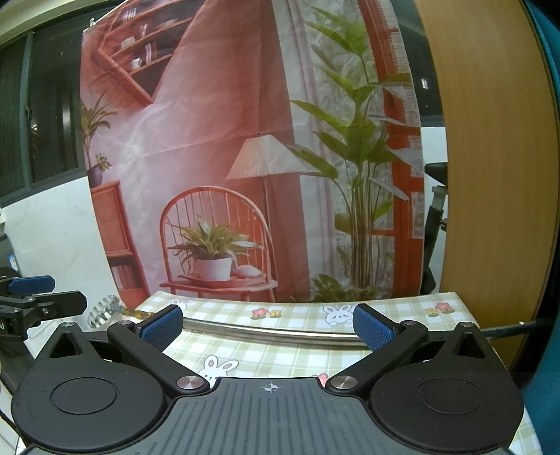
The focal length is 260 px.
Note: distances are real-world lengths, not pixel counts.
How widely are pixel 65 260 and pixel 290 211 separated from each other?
133.1 centimetres

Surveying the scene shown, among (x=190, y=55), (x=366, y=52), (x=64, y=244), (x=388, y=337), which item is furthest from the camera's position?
(x=64, y=244)

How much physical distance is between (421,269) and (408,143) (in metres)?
0.401

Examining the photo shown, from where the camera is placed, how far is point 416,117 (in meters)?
0.613

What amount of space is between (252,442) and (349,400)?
0.082ft

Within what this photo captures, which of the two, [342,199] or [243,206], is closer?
[342,199]

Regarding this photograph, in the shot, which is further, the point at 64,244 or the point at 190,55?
the point at 64,244

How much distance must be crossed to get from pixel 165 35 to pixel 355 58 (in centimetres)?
63.7

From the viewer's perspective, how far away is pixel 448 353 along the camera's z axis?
6.0cm

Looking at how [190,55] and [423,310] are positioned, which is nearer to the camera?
[423,310]

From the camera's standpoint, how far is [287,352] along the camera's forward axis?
49.4 centimetres

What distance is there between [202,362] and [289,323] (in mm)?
220

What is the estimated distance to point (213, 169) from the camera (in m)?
0.778

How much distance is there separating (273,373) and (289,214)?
480mm

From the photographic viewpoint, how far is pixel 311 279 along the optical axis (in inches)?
33.41

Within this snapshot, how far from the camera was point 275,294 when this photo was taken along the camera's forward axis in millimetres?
893

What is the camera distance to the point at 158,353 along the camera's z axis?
0.069 m

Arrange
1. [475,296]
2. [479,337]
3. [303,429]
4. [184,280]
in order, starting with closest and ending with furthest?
[303,429], [479,337], [475,296], [184,280]

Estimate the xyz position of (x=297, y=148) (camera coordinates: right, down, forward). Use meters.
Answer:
(0.080, -0.275, 0.716)

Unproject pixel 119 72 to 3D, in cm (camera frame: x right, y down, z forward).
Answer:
(-56.3, -64.6, 70.5)

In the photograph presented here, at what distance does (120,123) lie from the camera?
2.536 ft

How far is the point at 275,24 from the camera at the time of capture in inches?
23.12

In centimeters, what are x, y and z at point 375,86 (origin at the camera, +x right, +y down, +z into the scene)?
(30.5, -45.6, 60.9)
